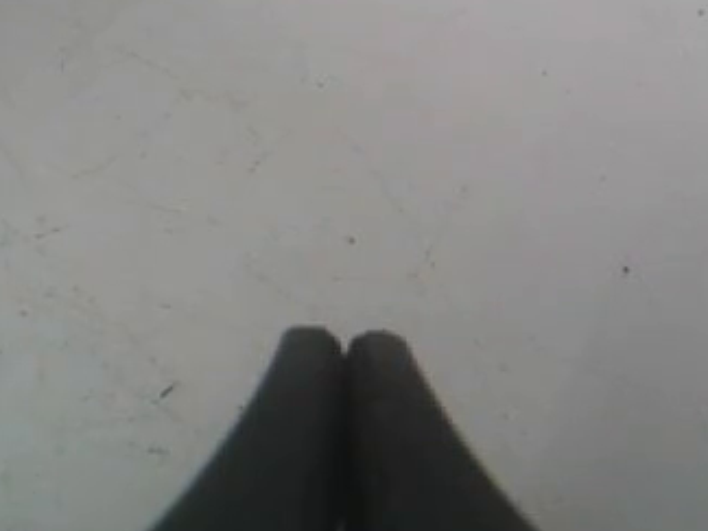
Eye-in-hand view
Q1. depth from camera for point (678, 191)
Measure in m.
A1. The depth of point (678, 191) is 0.240 m.

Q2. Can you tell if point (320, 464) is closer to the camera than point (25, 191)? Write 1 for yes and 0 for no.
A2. 1

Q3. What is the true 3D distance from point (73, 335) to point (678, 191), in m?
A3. The Euclidean distance from point (73, 335) to point (678, 191) measures 0.133 m.

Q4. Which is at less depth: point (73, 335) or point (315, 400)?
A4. Checking point (73, 335) against point (315, 400), the one with less depth is point (315, 400).

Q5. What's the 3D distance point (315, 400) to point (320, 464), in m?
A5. The estimated distance from point (320, 464) to point (315, 400) is 0.010 m.

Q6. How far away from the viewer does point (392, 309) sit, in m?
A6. Looking through the camera, point (392, 309) is about 0.221 m away.

